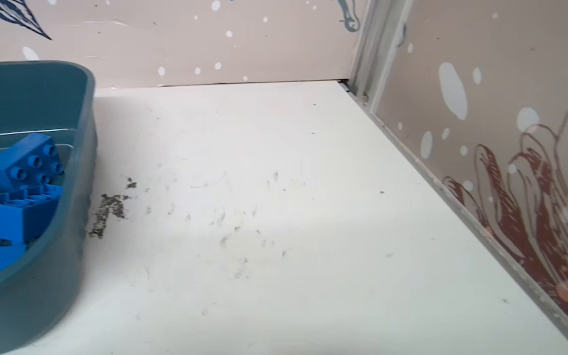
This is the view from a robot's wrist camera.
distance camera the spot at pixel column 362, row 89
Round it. Roughly 20 inches.
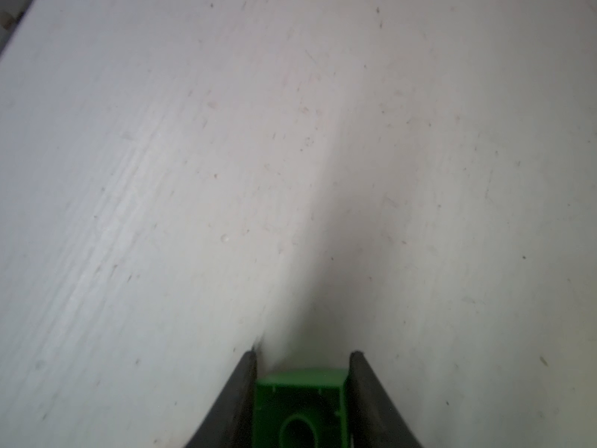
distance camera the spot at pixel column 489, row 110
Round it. Roughly 6 inches.
